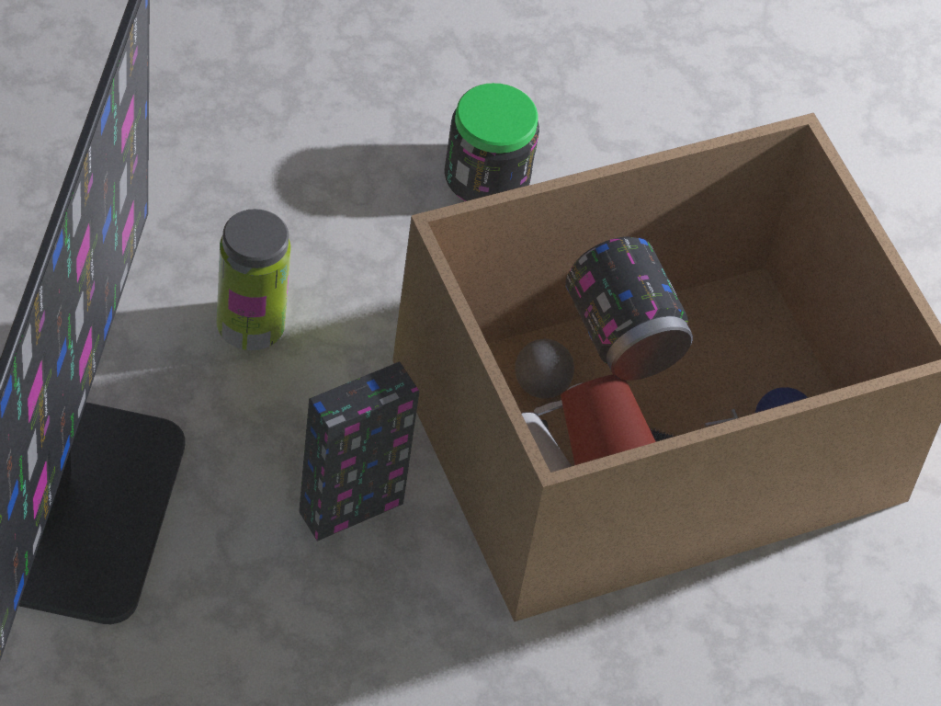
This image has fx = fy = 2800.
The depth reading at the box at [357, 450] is 8 ft.
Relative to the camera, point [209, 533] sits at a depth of 8 ft.
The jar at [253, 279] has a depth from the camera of 8 ft.
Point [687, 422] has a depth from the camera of 9 ft.
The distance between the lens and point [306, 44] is 9 ft.
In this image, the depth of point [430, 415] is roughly 8 ft.
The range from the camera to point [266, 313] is 8 ft.
